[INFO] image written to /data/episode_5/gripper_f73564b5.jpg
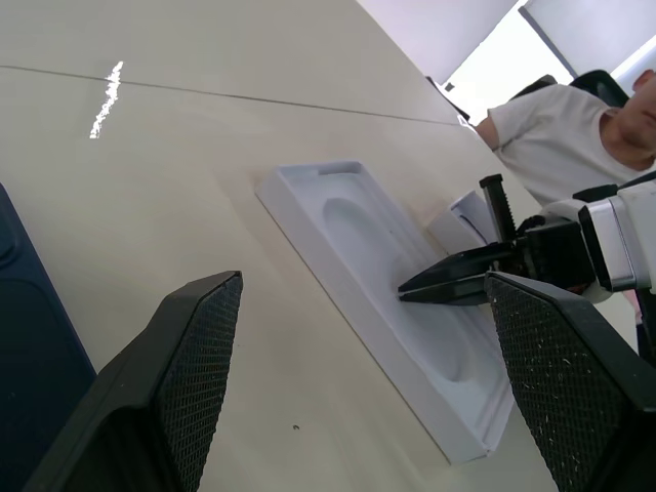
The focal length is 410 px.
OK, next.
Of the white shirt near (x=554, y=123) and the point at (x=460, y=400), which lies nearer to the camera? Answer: point at (x=460, y=400)
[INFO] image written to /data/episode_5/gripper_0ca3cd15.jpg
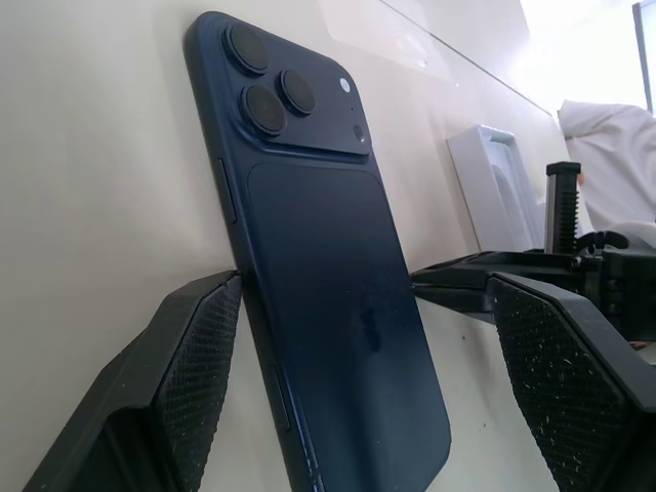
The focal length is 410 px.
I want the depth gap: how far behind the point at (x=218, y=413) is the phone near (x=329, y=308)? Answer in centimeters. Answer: 3.6
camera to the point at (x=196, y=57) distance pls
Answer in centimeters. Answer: 11.0
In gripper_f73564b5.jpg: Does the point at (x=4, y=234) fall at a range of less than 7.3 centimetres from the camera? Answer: No
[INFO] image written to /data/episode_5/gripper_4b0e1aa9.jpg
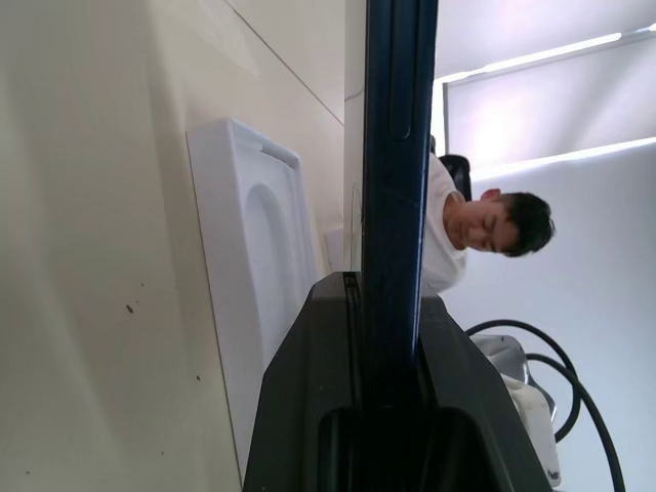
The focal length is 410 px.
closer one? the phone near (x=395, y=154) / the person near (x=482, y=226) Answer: phone
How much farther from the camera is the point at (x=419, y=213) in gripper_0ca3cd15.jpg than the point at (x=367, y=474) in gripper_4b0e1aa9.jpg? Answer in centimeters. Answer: 14.0
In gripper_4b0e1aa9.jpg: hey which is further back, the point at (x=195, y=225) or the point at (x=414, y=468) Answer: point at (x=195, y=225)
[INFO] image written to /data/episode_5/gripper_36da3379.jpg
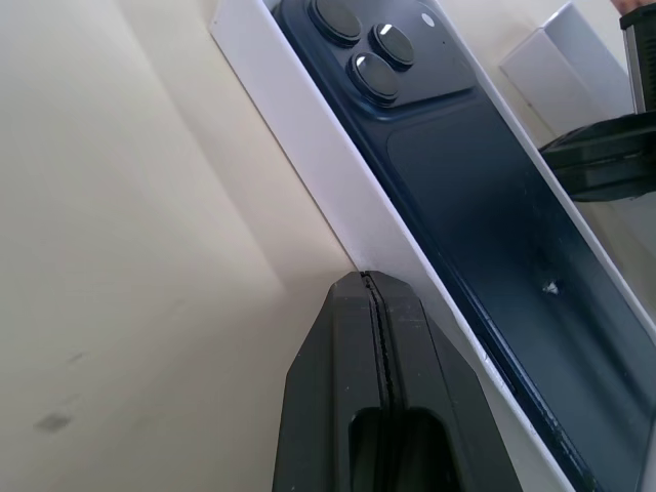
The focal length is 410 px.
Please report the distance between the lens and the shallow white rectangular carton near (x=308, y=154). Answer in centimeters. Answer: 10.4
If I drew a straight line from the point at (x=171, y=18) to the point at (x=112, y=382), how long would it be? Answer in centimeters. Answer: 10.0
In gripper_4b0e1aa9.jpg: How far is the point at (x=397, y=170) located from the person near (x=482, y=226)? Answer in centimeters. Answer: 103.7
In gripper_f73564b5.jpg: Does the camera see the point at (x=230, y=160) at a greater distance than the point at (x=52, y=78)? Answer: Yes
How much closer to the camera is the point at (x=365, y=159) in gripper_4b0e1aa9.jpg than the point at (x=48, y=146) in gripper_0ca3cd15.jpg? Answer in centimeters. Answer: 2.2
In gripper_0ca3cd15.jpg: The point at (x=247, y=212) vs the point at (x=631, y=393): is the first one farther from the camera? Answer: Yes
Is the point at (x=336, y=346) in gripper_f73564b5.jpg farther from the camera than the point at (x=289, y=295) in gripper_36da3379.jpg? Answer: Yes
